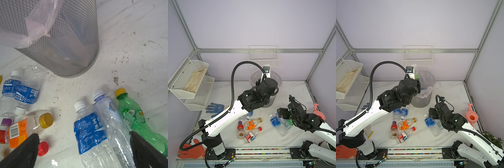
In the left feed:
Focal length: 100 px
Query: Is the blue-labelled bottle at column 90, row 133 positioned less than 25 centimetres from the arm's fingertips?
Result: yep
